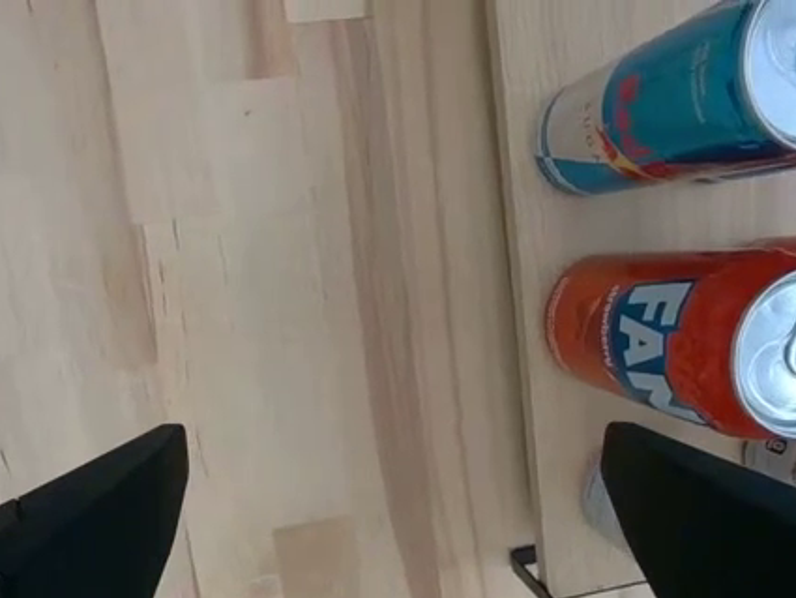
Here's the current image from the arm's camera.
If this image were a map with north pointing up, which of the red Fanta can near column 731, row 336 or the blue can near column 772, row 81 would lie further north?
the blue can
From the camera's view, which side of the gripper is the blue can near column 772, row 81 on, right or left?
right
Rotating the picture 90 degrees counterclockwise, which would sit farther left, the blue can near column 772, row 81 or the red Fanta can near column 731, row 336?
the blue can
